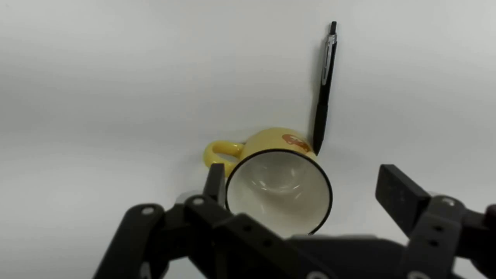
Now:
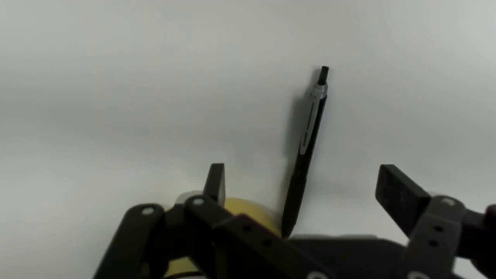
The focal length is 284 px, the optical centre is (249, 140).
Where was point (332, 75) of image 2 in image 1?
[340, 28]
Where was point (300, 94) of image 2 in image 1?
[319, 44]
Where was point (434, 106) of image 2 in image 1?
[412, 40]
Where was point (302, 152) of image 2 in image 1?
[323, 83]
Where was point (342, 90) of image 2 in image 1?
[347, 36]
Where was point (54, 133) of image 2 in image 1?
[151, 92]
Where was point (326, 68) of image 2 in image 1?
[334, 22]
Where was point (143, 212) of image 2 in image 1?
on the gripper
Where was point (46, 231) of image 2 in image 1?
[144, 168]
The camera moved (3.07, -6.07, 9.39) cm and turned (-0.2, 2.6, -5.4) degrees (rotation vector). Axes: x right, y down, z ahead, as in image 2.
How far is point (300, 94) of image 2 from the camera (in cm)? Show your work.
Match in image 1: (319, 44)
Lens distortion: small
Corrected for the turn = (319, 44) rotated by (0.2, -2.6, 5.4) degrees = (314, 50)
Parallax in y = 50 − 94 = -44 px
Pixels from centre = 50 − 140 = -90 px
Depth = (focal length × move down − pixels from centre × move ahead) / parallax = (284 × (-6.07) − (-90) × 9.39) / (-44) = (-1723.88 − (-845.1)) / (-44) = -878.78 / (-44) = 20.0 cm
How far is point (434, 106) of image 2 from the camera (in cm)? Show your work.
Match in image 1: (412, 40)
Lens distortion: small
Corrected for the turn = (412, 40) rotated by (0.2, -2.6, 5.4) degrees = (404, 56)
Parallax in y = 56 − 106 = -50 px
Pixels from centre = 56 − 140 = -84 px
Depth = (focal length × move down − pixels from centre × move ahead) / parallax = (284 × (-6.07) − (-84) × 9.39) / (-50) = (-1723.88 − (-788.76)) / (-50) = -935.12 / (-50) = 18.7 cm
